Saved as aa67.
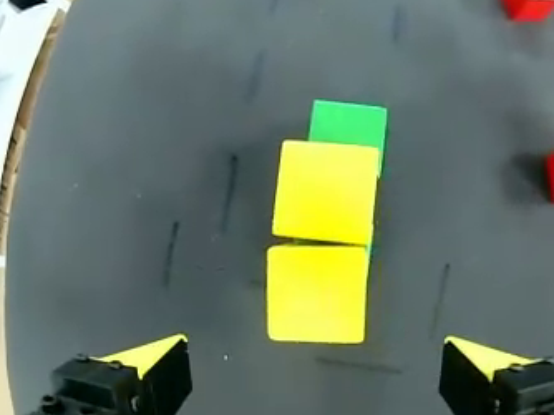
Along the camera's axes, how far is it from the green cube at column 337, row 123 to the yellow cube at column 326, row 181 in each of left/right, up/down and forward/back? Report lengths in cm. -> left: 0.6; down: 2.7; back: 3.0
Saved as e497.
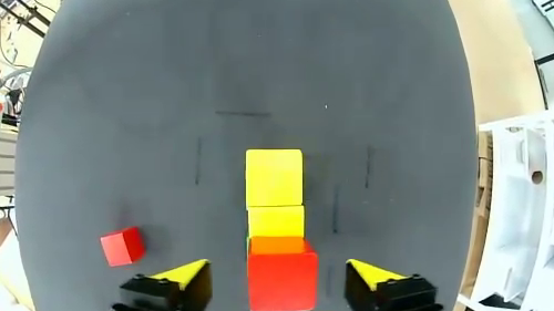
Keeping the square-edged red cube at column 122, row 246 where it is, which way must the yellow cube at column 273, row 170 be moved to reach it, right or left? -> left
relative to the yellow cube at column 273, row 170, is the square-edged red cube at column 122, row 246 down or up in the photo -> down
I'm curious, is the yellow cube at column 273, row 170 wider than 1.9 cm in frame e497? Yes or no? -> Yes
